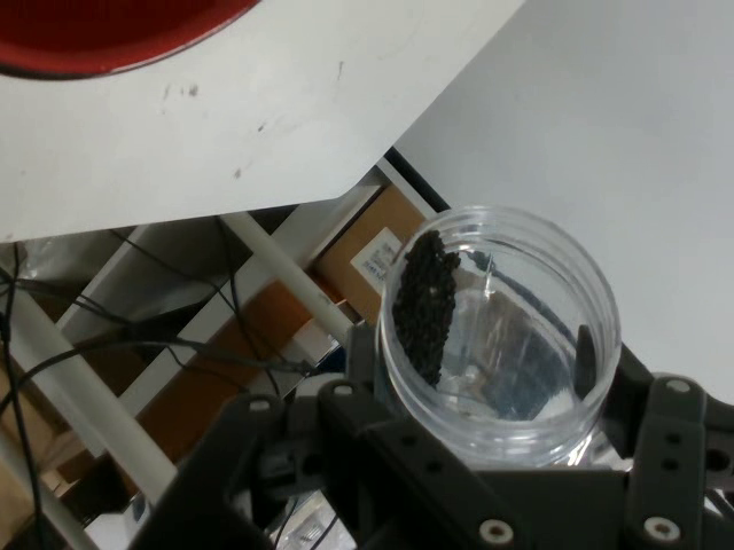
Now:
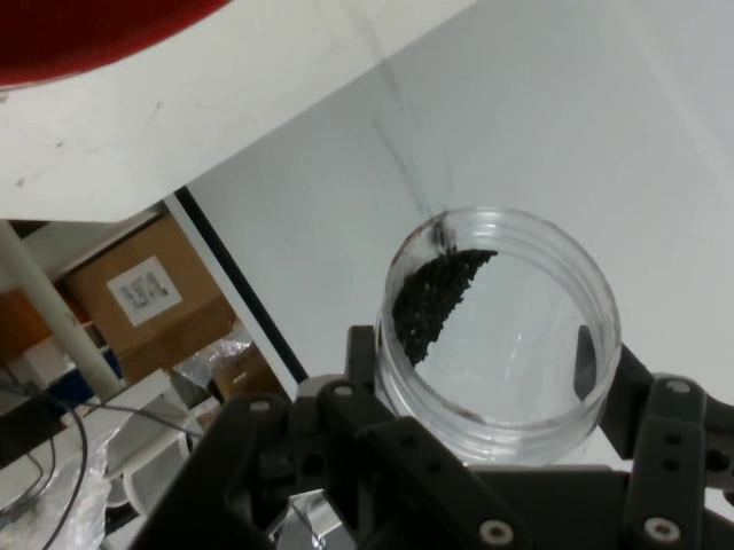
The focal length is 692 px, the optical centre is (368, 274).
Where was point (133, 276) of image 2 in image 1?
[371, 250]
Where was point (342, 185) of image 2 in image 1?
[556, 108]
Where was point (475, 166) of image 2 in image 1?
[710, 46]
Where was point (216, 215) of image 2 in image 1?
[433, 174]
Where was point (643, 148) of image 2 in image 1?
out of view
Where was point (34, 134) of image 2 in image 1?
[234, 122]
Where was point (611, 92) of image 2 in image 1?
out of view
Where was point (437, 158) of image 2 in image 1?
[662, 49]
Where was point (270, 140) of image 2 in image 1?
[471, 83]
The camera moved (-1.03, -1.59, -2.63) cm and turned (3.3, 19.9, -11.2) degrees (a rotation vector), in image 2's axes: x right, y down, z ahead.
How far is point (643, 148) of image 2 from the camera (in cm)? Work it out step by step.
Match in image 1: out of view, so can't triangulate
Estimated depth ≈ 93.4 cm
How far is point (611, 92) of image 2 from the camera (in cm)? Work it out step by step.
Match in image 1: out of view, so can't triangulate
Estimated depth ≈ 92.4 cm
